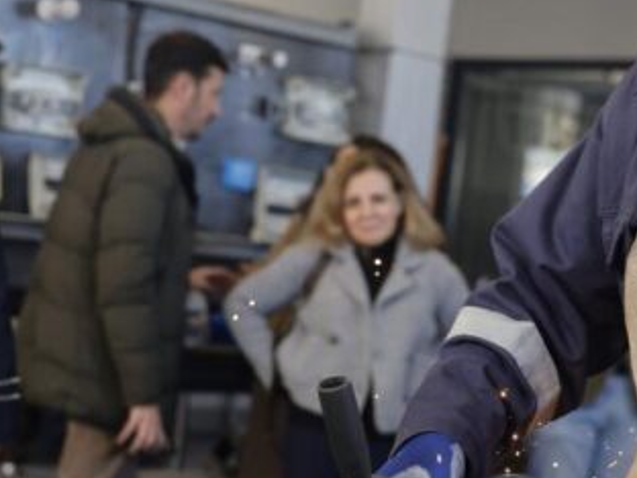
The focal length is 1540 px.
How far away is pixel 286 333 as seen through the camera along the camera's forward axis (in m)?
4.77

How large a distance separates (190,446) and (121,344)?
3614 mm

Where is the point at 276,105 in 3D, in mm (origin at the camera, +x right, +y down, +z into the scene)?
(-183, -587, 6769)

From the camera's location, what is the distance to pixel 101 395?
454cm

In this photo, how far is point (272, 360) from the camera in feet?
15.5

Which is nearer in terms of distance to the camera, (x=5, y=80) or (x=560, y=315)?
(x=560, y=315)

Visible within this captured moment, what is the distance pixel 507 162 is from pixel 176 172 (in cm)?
720

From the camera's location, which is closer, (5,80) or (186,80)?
(186,80)

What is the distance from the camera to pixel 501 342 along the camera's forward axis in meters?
1.99

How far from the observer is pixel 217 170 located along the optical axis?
673 cm

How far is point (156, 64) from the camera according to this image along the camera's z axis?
492 cm

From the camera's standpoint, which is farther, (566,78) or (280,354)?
(566,78)

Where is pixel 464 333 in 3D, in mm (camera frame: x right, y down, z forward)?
(192, 125, 2017)

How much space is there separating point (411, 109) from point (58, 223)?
267cm

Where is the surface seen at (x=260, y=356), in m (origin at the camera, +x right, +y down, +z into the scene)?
(-0.18, 0.36, 4.71)

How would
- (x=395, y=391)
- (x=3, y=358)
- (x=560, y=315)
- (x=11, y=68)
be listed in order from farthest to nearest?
(x=11, y=68) > (x=395, y=391) > (x=3, y=358) > (x=560, y=315)

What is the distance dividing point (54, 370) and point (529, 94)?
7.57 m

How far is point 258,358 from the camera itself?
4.71 meters

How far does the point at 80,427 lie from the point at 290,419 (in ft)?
2.06

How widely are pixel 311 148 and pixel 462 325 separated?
497 cm

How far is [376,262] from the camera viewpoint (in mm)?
4646

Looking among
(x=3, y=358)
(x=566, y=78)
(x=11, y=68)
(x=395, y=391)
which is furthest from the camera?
(x=566, y=78)

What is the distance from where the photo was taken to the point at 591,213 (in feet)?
6.70
